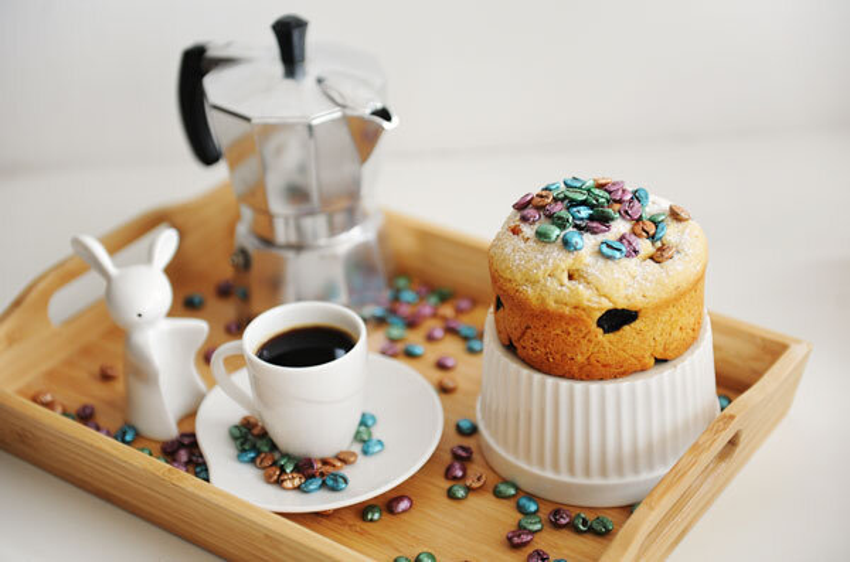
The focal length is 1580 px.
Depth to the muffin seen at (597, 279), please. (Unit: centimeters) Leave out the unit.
73.0
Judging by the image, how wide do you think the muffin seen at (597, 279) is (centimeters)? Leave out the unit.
10.0
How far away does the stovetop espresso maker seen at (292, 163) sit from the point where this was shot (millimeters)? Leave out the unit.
869
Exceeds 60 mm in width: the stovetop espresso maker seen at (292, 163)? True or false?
true
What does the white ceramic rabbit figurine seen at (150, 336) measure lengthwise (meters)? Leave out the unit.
0.111
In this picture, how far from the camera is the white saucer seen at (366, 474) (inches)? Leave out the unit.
30.6
